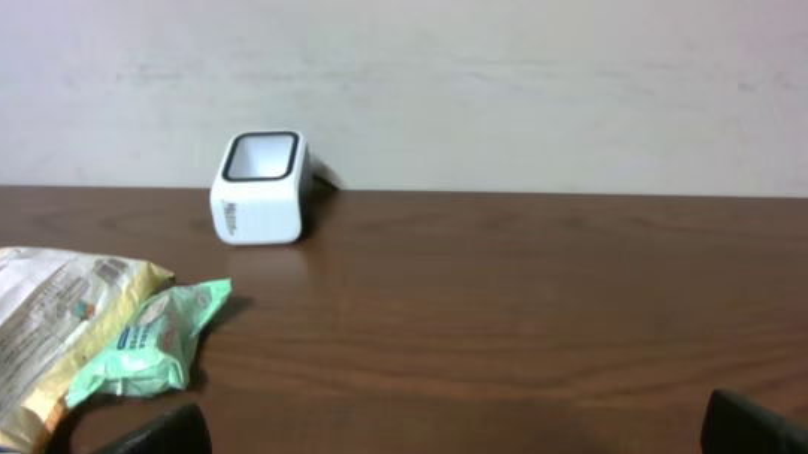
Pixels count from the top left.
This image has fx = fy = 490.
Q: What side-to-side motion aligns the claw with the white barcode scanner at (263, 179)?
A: Relative to the jaws, the side-to-side position of the white barcode scanner at (263, 179) is 0.184 metres to the left.
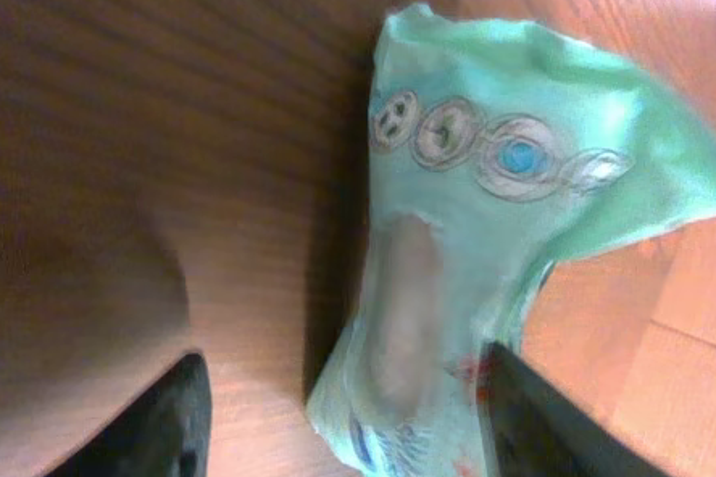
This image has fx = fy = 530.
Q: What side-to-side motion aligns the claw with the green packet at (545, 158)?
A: Relative to the jaws, the side-to-side position of the green packet at (545, 158) is 0.039 metres to the right.
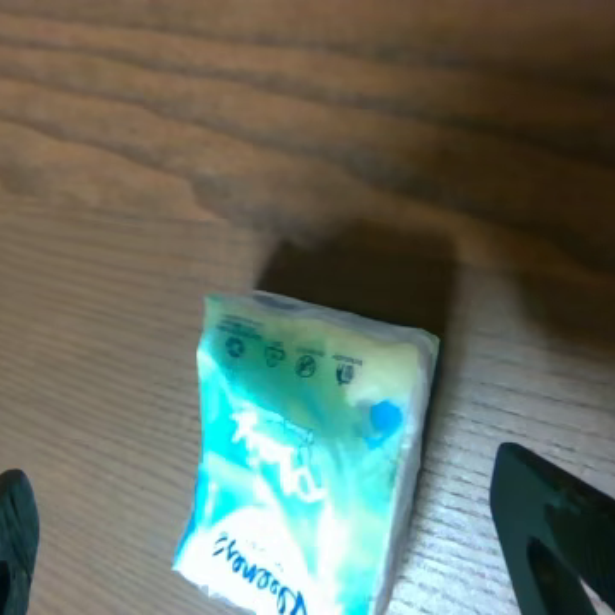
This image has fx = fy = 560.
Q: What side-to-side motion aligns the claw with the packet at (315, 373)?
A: Relative to the jaws, the side-to-side position of the packet at (315, 373) is 0.014 metres to the right.
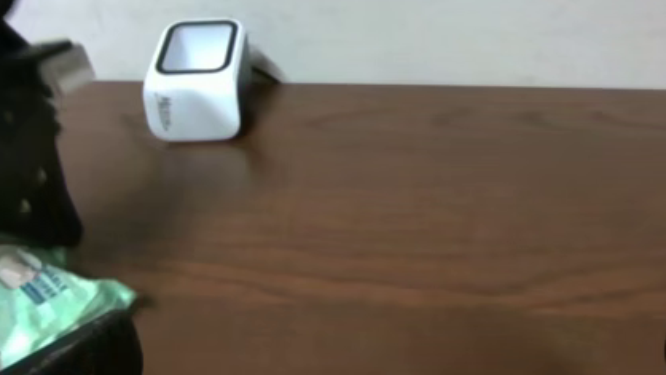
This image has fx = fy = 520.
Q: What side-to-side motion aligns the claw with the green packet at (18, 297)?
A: Relative to the jaws, the side-to-side position of the green packet at (18, 297) is 0.218 metres to the left.
